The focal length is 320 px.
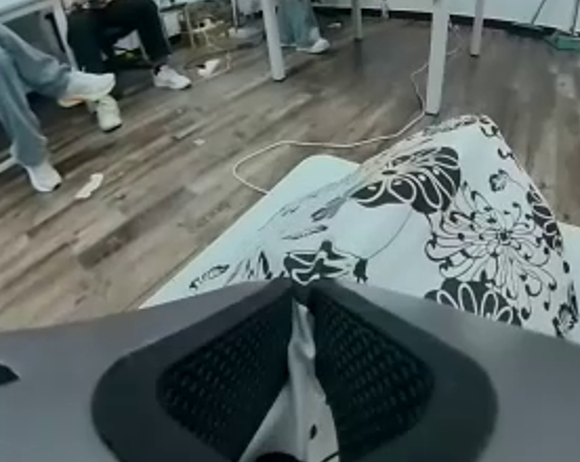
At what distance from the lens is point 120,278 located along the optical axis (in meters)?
0.87

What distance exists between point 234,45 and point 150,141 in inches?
57.62

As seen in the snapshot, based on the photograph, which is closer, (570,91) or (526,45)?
(570,91)

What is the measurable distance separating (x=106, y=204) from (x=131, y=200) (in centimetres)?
10.1

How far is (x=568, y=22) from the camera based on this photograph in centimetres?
154.4

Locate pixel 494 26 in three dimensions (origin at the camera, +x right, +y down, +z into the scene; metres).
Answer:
(1.749, -1.580, 1.931)

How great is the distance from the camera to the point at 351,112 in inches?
51.37

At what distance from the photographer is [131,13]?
1.44m

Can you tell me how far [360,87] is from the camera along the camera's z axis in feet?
4.81

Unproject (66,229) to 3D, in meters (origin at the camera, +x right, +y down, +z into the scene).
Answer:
(-0.779, 0.043, 1.019)

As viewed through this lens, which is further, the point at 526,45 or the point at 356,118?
the point at 526,45

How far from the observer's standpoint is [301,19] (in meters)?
1.76

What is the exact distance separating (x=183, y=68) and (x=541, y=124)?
7.295 ft

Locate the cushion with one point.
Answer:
(446, 215)

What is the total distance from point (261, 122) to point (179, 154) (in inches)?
15.13

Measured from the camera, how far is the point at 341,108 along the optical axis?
4.398ft

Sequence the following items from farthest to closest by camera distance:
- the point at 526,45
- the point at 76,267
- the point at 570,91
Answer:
1. the point at 526,45
2. the point at 570,91
3. the point at 76,267

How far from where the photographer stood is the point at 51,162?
1336 millimetres
